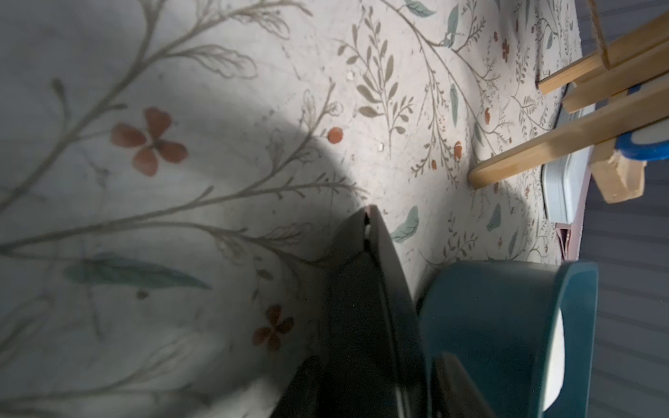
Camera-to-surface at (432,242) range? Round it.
18 cm
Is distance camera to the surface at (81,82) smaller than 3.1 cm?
Nope
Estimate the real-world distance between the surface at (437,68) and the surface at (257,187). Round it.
12 cm
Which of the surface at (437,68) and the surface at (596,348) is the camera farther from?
The surface at (596,348)
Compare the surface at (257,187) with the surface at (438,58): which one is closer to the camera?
The surface at (257,187)
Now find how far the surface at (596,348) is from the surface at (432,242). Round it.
74 cm
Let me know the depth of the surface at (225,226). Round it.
9 cm
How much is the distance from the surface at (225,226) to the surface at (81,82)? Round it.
4 cm
